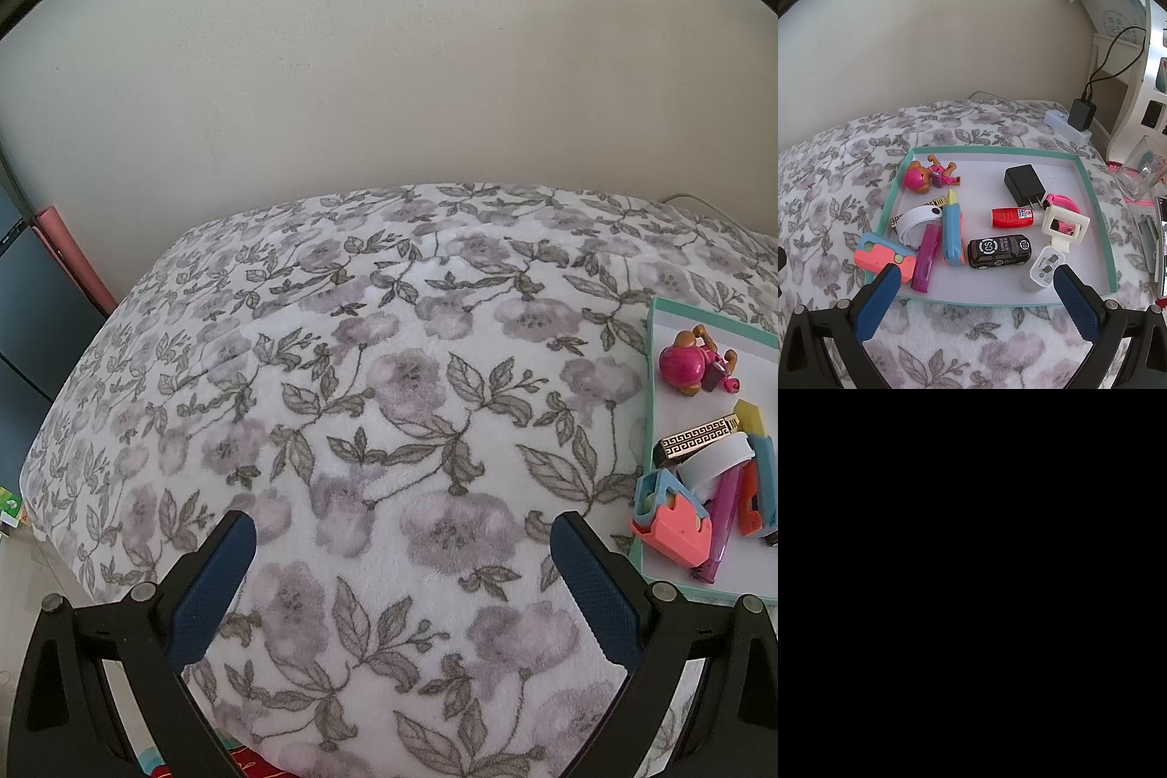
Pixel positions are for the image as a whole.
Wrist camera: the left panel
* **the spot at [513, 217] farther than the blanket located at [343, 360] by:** 7.3 centimetres
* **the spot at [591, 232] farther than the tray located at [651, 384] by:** 14.5 centimetres
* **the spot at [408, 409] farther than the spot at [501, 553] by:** 8.0 centimetres
